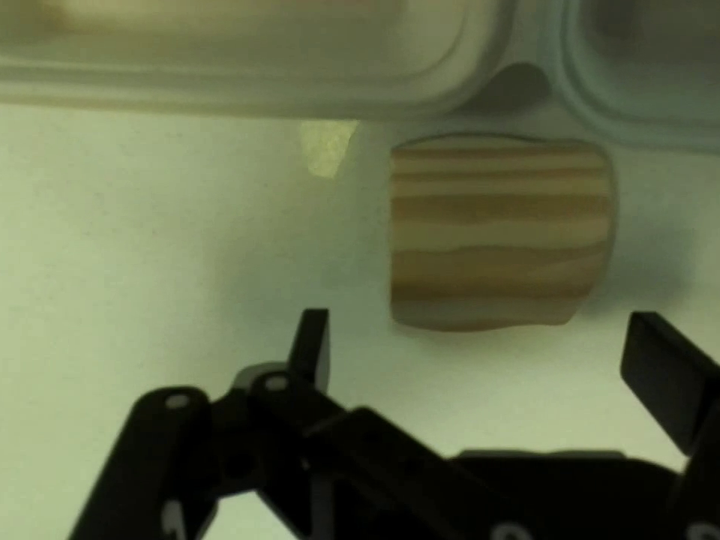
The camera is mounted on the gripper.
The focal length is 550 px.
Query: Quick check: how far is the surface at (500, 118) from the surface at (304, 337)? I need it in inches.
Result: ~3.4 in.
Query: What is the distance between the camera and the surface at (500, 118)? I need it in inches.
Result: ~6.4 in.
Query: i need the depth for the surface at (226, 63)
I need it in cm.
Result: ~13.9 cm.
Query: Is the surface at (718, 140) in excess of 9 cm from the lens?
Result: Yep.
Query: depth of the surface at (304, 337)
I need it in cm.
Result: ~13.7 cm.
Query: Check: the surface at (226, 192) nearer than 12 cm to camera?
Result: Nope.
